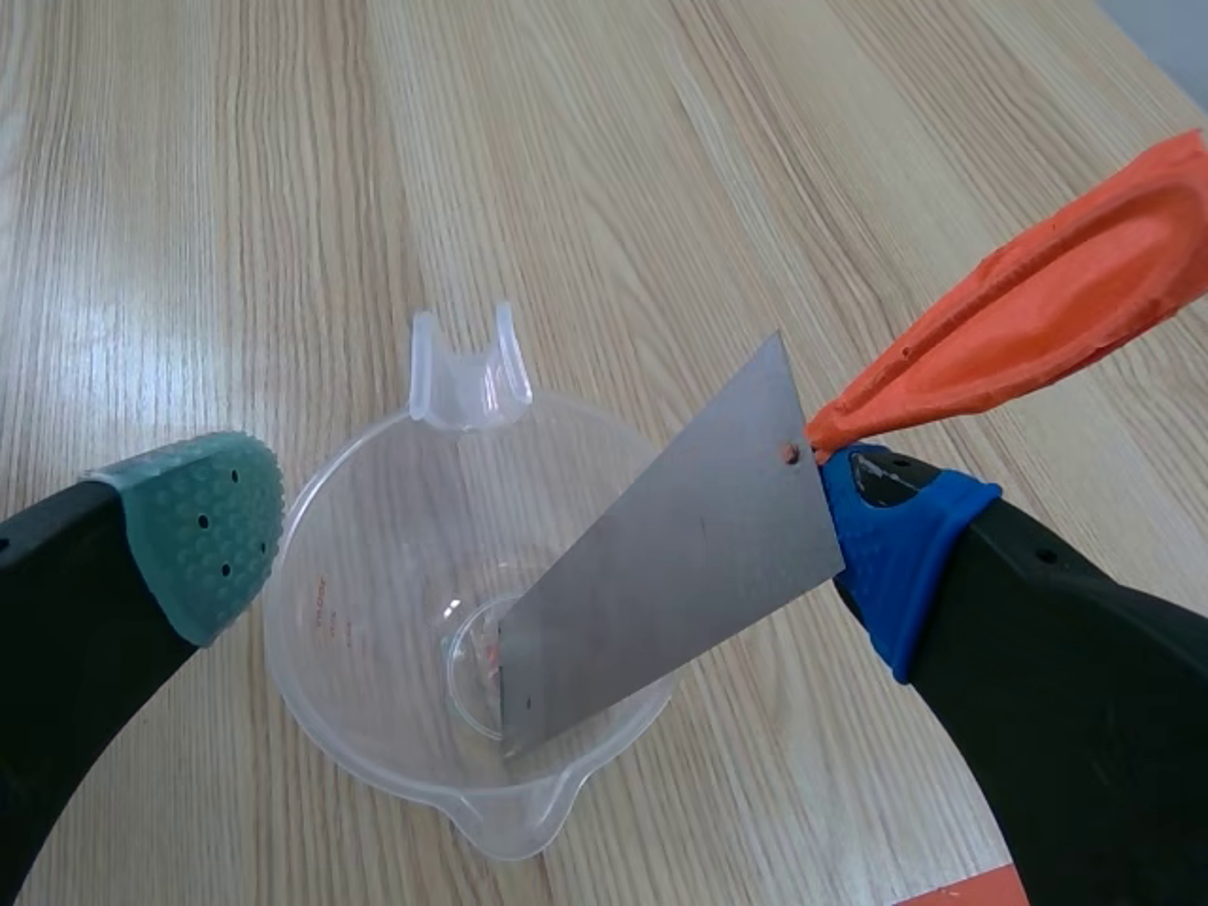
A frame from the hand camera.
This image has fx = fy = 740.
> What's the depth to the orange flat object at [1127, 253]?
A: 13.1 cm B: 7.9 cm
B
